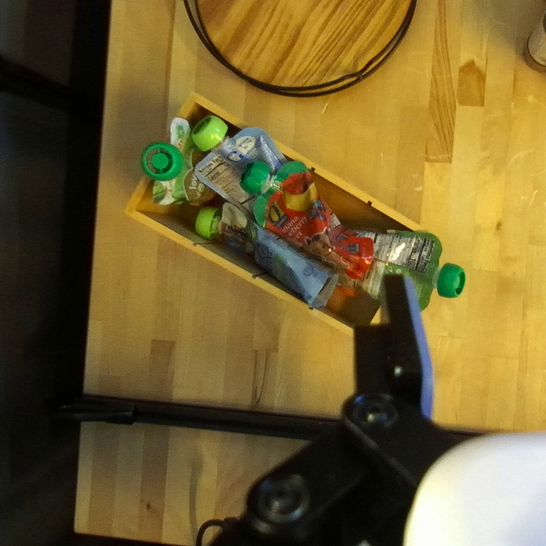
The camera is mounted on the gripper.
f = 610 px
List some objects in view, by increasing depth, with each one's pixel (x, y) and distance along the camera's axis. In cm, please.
1. food pouch: [171, 163]; 50.6 cm
2. food pouch: [295, 212]; 56.4 cm
3. food pouch: [312, 282]; 56.5 cm
4. food pouch: [222, 169]; 57.0 cm
5. wooden box: [355, 209]; 62.5 cm

